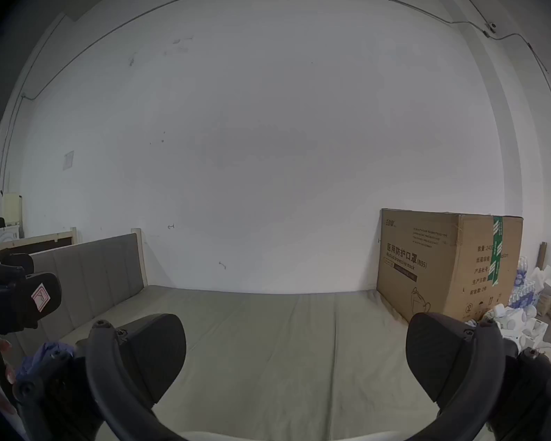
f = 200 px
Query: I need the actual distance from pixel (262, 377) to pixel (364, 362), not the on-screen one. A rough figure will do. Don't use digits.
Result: three hundred twenty-three millimetres
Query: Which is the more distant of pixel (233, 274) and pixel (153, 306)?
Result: pixel (233, 274)
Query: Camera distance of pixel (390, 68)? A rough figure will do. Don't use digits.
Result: nine hundred thirty-seven millimetres
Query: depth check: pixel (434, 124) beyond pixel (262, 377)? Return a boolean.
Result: true
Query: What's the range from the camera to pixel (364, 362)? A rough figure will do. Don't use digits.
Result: four hundred eighty-one millimetres
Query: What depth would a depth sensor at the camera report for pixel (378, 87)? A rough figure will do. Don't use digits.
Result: nine hundred sixty-two millimetres
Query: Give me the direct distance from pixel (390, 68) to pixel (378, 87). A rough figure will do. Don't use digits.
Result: two hundred forty-two millimetres
